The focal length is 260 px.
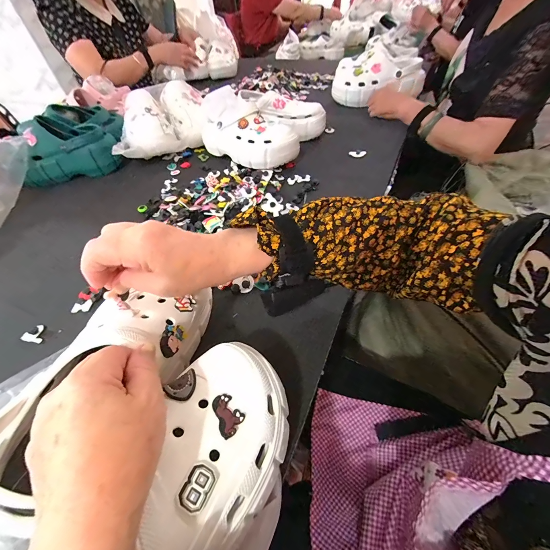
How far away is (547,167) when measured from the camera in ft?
2.070

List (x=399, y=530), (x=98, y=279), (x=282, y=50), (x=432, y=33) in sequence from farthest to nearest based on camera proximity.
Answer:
(x=282, y=50) → (x=432, y=33) → (x=399, y=530) → (x=98, y=279)

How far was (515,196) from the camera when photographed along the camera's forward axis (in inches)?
26.09

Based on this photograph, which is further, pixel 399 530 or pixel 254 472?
pixel 399 530

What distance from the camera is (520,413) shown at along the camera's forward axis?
227mm

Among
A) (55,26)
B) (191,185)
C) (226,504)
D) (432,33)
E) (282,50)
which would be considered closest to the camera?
(226,504)

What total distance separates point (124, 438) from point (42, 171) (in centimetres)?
72.5

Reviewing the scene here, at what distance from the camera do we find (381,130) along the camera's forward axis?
729mm

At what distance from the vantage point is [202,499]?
16.5 centimetres

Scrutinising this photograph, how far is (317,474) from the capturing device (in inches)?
17.84

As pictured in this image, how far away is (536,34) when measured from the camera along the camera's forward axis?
540mm

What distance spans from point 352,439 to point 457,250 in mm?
394

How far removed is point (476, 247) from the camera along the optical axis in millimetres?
215

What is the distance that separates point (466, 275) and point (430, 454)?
331 millimetres

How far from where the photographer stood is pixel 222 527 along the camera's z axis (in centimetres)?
16.9

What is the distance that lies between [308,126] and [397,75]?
376mm

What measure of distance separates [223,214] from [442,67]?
194.4cm

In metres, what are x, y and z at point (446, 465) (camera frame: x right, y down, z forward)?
(0.231, 0.257, 0.352)

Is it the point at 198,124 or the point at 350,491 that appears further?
the point at 198,124

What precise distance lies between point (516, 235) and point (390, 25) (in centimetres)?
263.8

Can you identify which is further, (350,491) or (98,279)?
(350,491)

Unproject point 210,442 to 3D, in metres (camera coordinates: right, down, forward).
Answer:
(-0.046, 0.120, 0.188)

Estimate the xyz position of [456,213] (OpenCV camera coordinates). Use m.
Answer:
(0.167, -0.057, 0.240)
